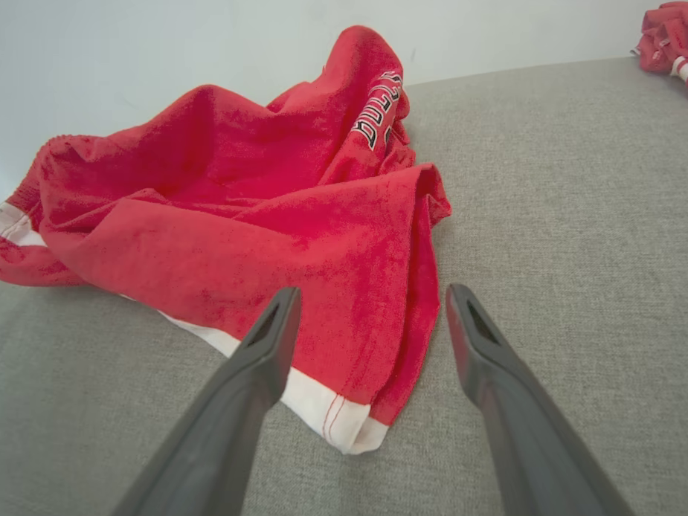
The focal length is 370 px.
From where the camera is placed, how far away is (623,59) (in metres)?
0.344

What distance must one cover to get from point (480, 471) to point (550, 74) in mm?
372

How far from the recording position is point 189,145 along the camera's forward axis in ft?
0.839

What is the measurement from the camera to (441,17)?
53.9 centimetres

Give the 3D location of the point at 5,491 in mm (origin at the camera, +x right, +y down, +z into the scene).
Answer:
(-170, 117, 183)

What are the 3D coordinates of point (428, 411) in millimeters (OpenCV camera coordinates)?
(34, 62, 140)

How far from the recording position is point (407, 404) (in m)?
0.145

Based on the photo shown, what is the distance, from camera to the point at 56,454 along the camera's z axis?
0.187 m

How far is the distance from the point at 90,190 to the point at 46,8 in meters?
0.719

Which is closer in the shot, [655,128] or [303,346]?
[303,346]

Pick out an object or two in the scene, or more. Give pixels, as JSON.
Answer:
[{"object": "garment", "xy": [245, 207]}]

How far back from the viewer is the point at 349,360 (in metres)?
0.156

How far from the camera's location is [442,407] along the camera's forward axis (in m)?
0.139

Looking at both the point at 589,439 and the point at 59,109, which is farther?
the point at 59,109

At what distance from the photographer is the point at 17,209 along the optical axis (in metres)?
0.266

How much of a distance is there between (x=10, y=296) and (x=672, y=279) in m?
0.426

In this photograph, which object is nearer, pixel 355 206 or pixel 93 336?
pixel 355 206
